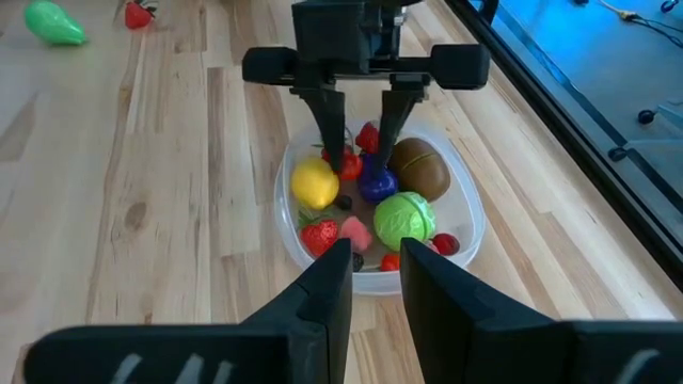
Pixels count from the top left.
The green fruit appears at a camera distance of 42.1 centimeters.
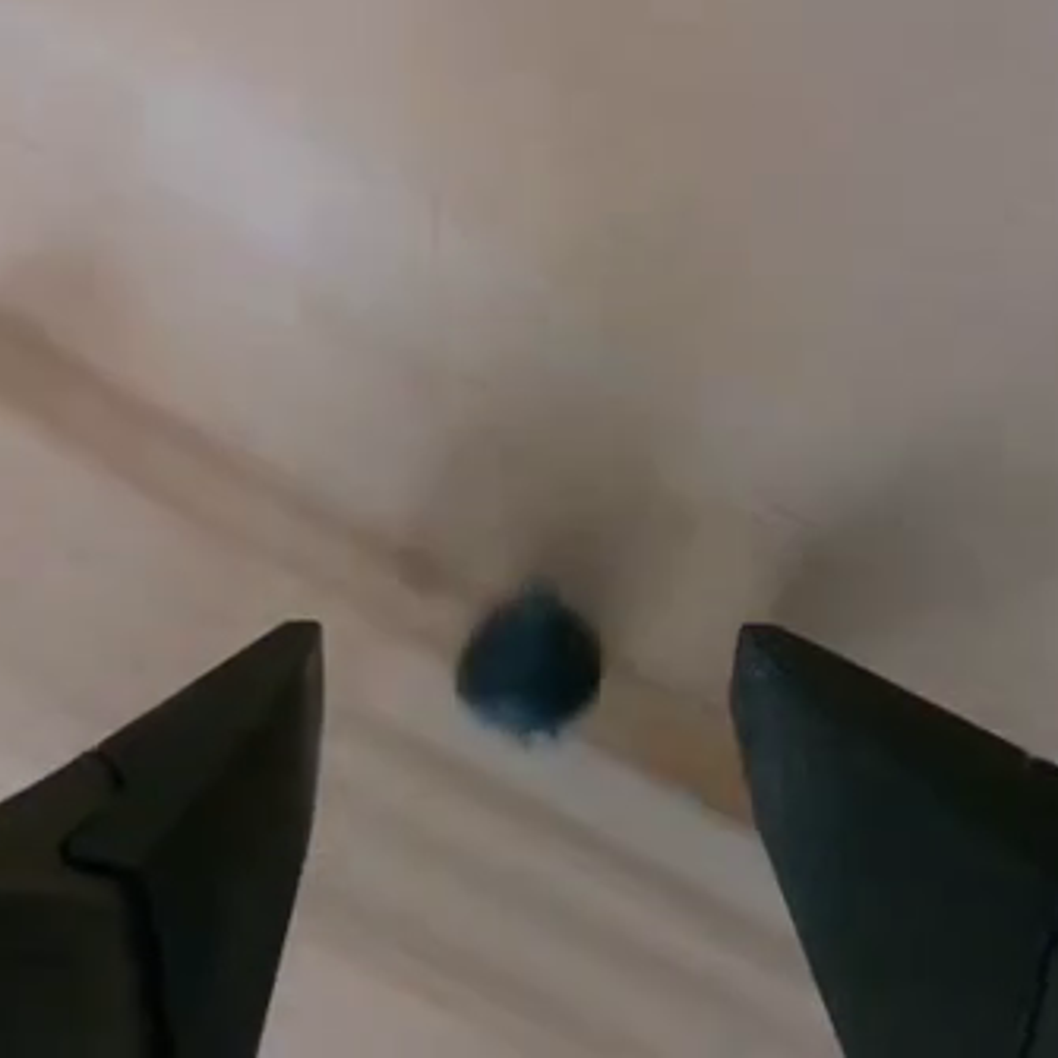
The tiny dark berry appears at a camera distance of 10.8 centimeters.
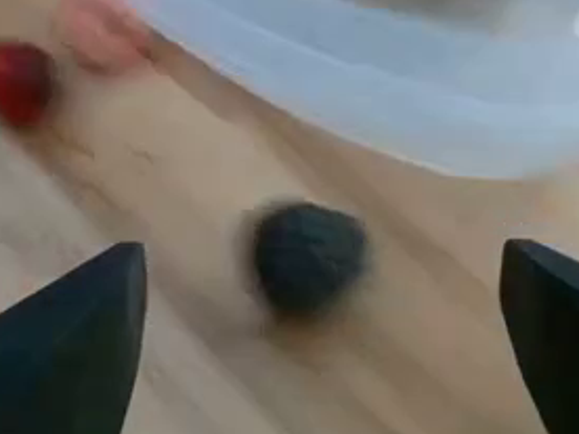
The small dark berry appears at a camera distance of 13.8 centimeters.
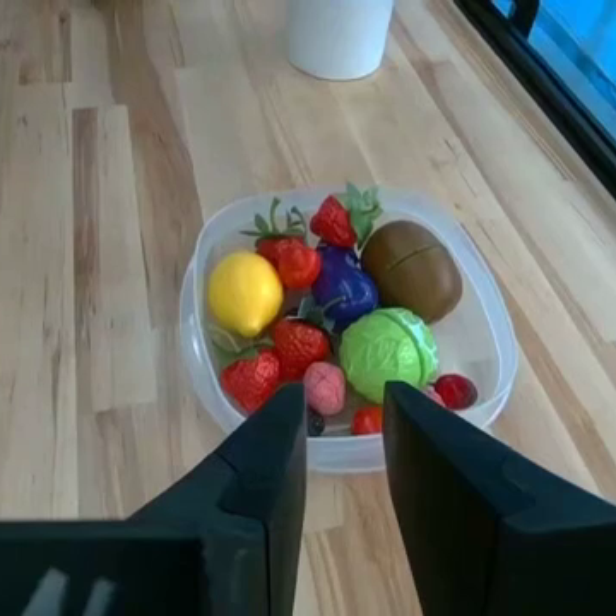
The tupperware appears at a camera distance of 35.4 centimeters.
